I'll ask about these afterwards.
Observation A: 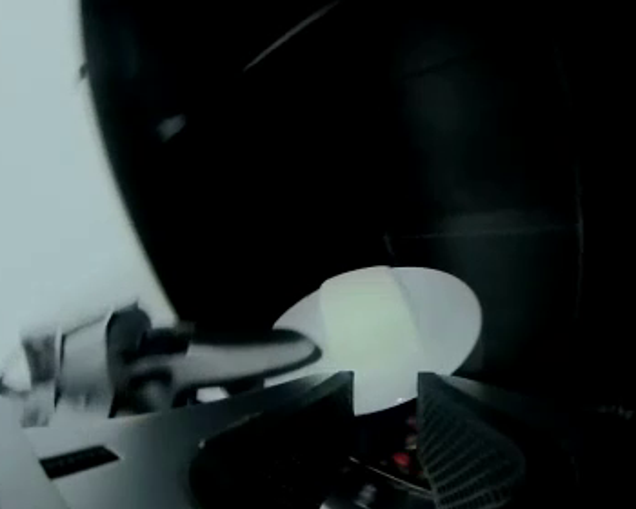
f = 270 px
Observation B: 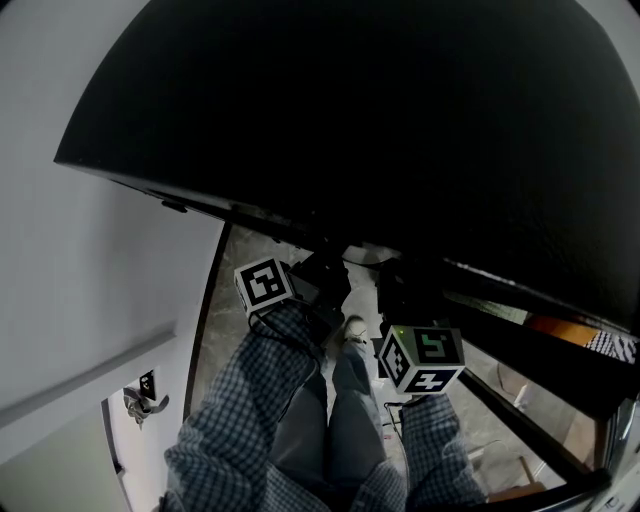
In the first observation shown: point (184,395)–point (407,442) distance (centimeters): 42.8
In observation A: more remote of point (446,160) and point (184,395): point (446,160)
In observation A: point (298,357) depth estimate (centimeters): 14.5
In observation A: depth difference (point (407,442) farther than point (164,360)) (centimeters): 27.2
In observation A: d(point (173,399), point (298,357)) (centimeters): 6.5
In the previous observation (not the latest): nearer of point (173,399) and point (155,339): point (173,399)
